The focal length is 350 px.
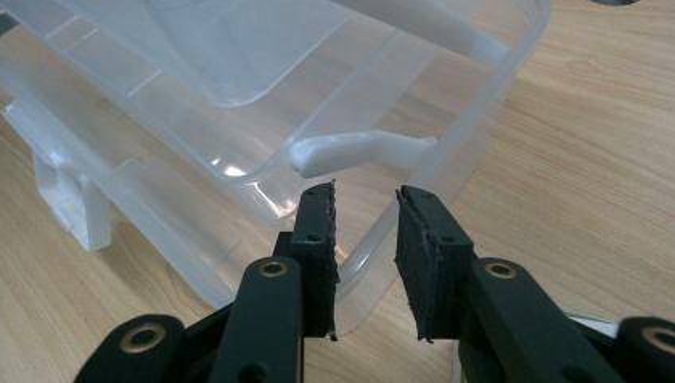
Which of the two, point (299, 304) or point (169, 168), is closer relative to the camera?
point (299, 304)

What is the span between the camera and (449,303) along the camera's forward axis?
7.6 cm

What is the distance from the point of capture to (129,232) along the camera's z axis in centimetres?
23.8

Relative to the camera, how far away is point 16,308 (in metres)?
0.222

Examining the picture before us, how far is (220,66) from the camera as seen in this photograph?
30.6cm

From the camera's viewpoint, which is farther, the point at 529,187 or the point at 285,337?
the point at 529,187

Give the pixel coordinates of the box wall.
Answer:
[375,240]

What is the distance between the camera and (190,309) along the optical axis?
205 mm

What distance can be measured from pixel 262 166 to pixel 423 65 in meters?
0.147

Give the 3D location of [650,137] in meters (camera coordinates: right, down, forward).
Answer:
(0.196, -0.034, 0.217)

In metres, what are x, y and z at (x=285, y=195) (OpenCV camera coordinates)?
(-0.035, 0.003, 0.233)

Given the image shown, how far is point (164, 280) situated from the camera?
217 millimetres

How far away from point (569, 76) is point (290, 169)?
211mm

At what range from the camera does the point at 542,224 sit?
201mm

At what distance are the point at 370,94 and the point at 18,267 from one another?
0.275 metres

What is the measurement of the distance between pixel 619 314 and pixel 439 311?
0.156m

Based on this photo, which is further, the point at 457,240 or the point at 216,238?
the point at 216,238

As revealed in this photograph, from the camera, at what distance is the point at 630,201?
7.86 inches
